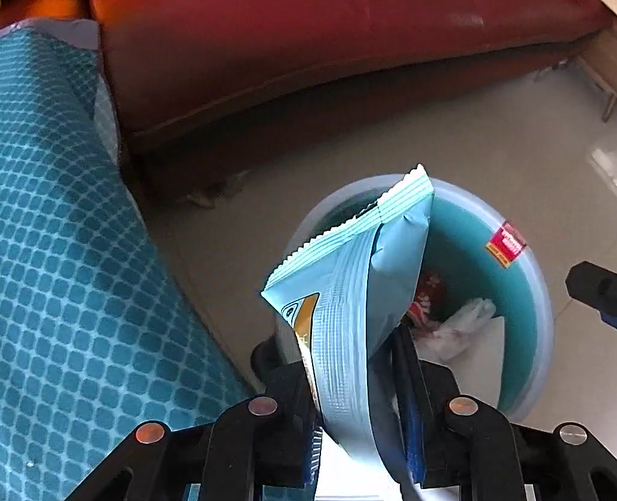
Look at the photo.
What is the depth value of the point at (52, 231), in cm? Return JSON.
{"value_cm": 18.0}

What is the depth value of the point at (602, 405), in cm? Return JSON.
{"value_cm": 64.2}

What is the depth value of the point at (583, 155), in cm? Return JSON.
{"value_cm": 104.5}

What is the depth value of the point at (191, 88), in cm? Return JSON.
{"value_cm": 41.6}

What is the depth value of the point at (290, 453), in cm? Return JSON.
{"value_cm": 7.0}

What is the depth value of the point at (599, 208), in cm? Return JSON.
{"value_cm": 93.6}

